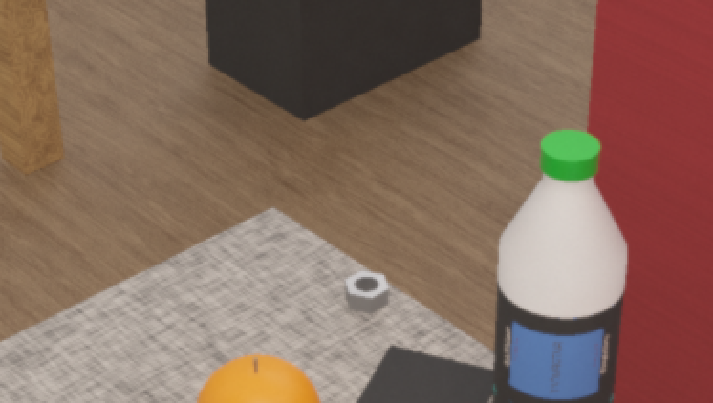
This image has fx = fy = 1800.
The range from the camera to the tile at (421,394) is 4 ft.
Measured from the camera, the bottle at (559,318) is 3 ft away.
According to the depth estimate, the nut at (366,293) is 4 ft from the camera.
